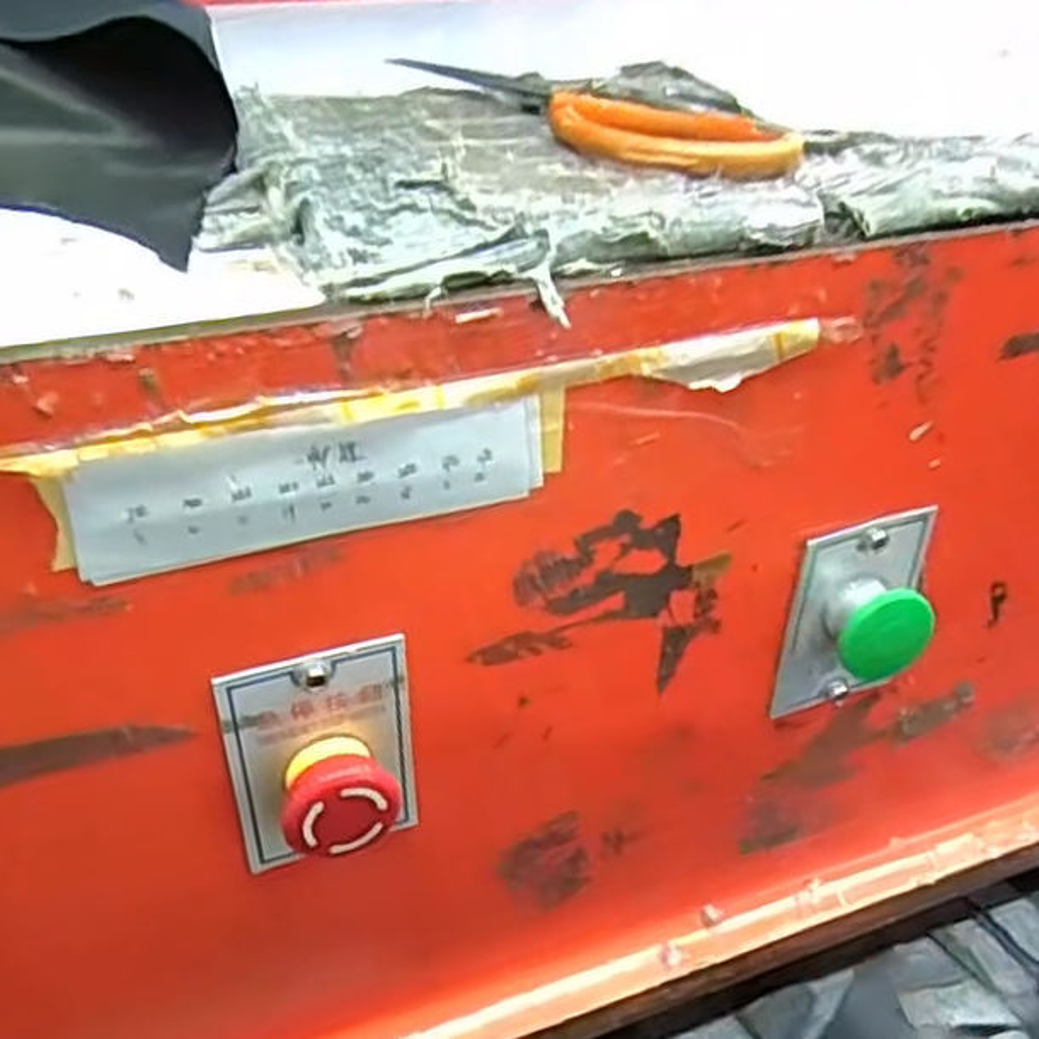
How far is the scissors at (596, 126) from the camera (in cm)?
39.6
